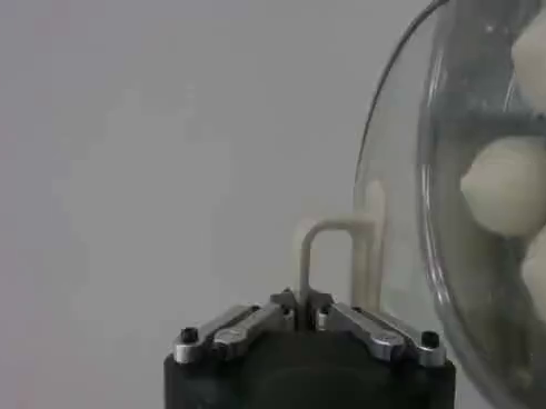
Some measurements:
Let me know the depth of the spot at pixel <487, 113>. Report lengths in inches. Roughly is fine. 12in.
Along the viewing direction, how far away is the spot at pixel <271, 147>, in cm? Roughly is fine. 52cm.
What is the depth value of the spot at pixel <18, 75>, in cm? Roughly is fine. 51cm.
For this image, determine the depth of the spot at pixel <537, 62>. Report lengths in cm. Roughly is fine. 21cm.
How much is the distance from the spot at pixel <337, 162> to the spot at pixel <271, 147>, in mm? 95mm.
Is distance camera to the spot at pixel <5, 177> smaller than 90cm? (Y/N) Y.
